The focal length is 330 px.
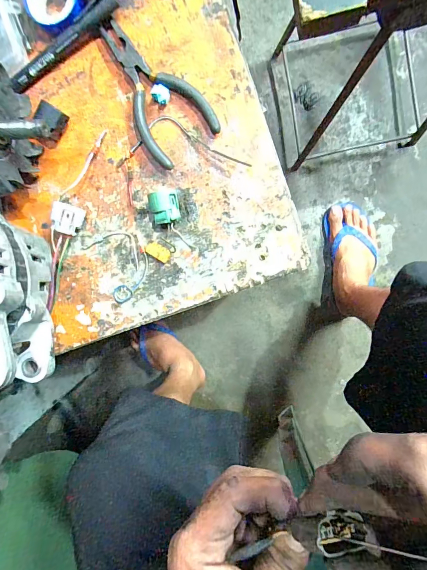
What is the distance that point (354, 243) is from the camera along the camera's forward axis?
71.5 centimetres

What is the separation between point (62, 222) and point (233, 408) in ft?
2.18

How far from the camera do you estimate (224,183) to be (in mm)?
305

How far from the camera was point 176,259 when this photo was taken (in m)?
0.32

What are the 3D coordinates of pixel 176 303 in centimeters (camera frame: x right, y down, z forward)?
(-3.7, 1.8, 32.4)

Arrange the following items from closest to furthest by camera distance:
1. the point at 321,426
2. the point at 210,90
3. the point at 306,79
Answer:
1. the point at 210,90
2. the point at 306,79
3. the point at 321,426

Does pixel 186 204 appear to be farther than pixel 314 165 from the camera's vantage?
No

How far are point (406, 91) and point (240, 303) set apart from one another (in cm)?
59.5

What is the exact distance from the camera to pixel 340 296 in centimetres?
69.6

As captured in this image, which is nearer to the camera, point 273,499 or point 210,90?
point 273,499

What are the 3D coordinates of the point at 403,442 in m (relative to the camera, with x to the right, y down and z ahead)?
(0.073, 0.060, 0.126)

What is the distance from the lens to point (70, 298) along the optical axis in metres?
0.34

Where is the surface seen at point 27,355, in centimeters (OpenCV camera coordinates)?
(-16.7, 6.3, 29.5)

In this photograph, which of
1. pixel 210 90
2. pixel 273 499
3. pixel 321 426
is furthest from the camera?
pixel 321 426

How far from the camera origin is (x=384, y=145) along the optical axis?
736mm

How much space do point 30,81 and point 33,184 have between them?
0.306 ft

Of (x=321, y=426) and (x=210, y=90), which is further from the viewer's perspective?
(x=321, y=426)

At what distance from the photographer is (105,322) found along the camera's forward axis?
335mm

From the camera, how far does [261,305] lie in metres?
0.81

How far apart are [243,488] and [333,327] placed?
66.4cm

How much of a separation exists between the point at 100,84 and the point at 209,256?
190 mm

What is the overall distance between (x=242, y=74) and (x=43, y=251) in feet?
0.80

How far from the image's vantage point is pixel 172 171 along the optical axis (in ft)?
1.01
